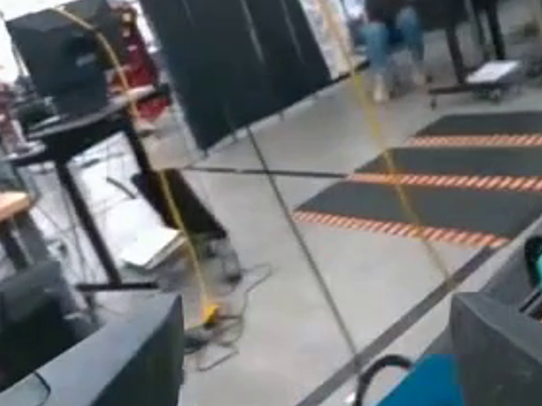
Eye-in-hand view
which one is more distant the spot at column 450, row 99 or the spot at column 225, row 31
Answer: The more distant is the spot at column 225, row 31.
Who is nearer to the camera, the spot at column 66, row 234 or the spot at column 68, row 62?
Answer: The spot at column 68, row 62 is nearer the lens.
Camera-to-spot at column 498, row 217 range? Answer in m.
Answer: Looks like 2.93 m.
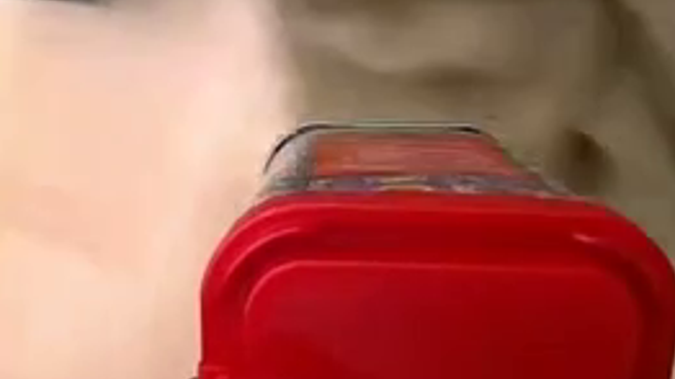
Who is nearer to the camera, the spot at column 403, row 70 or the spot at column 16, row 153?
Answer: The spot at column 403, row 70 is nearer the lens.
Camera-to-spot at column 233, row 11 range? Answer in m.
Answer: Looks like 0.23 m.
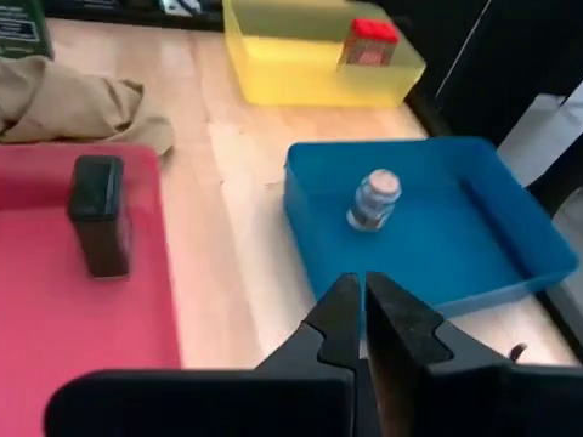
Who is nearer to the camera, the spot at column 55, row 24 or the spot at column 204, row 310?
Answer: The spot at column 204, row 310 is nearer the lens.
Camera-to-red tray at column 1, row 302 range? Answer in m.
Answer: Looks like 0.30 m.
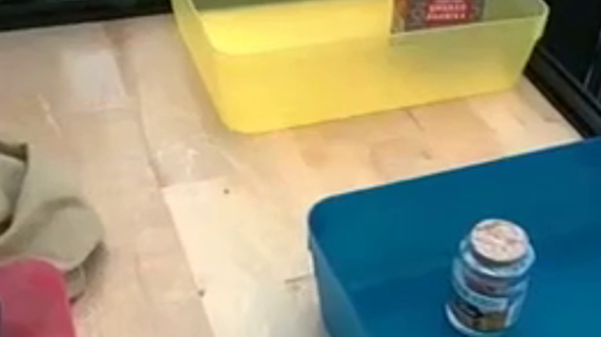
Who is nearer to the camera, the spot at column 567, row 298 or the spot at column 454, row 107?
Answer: The spot at column 567, row 298 is nearer the lens.
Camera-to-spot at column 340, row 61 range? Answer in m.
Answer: Looks like 0.51 m.
